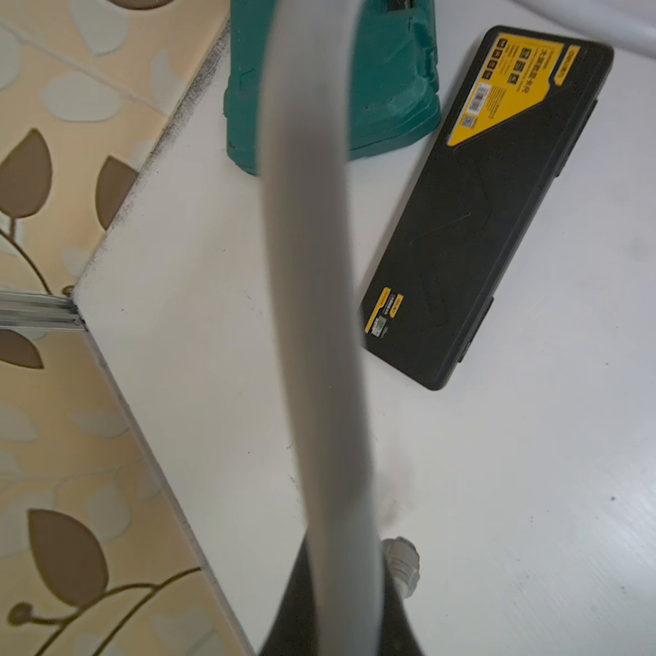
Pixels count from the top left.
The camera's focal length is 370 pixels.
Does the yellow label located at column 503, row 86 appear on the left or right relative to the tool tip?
Right.
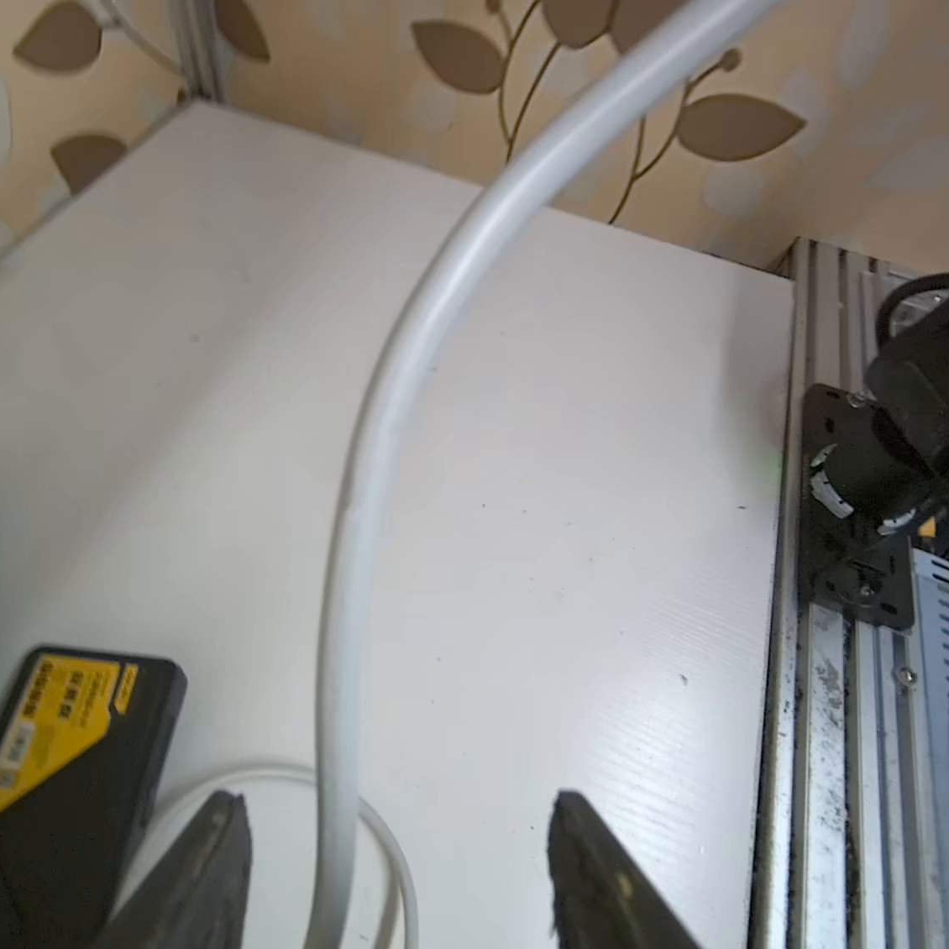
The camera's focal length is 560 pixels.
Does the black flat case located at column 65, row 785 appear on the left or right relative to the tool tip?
Left.
